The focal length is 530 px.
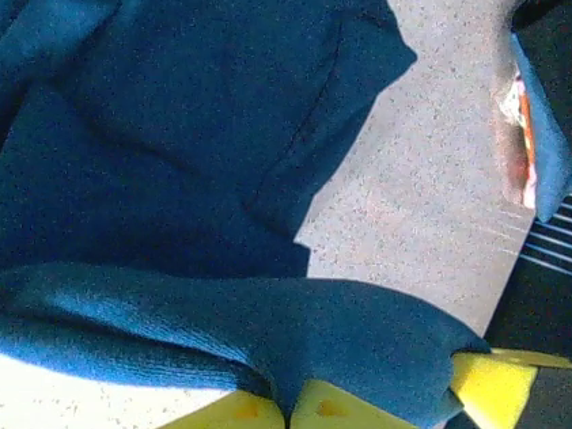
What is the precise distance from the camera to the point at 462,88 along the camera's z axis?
0.484 meters

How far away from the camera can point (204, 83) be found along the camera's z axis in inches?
10.62

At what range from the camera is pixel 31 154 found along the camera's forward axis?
208mm

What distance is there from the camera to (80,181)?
8.93 inches

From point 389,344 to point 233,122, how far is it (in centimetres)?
15.8

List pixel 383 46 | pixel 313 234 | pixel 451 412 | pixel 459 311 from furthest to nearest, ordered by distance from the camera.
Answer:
pixel 459 311 → pixel 313 234 → pixel 383 46 → pixel 451 412

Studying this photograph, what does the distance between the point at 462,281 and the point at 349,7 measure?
0.409 meters

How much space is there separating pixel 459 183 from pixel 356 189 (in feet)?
0.600

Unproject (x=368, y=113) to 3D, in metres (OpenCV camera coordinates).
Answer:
(0.058, -0.071, 0.370)

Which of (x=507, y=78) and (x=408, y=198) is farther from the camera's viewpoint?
(x=507, y=78)

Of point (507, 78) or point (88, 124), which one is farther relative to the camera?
point (507, 78)

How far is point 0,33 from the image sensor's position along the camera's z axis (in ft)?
0.649

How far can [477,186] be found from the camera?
579 mm

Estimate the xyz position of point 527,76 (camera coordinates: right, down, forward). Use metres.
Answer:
(0.240, -0.137, 0.525)

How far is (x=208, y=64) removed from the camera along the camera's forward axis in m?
0.269

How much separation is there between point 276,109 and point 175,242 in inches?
3.97

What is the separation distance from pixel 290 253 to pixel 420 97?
18.5 cm

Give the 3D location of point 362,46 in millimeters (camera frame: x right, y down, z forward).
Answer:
(48, -107, 338)

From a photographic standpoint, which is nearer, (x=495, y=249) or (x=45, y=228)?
(x=45, y=228)

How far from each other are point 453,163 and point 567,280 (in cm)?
35.9

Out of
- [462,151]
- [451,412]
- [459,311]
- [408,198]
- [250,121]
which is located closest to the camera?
[451,412]

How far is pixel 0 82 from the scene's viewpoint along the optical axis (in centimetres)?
19.9

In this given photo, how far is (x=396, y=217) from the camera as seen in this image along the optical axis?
0.468m
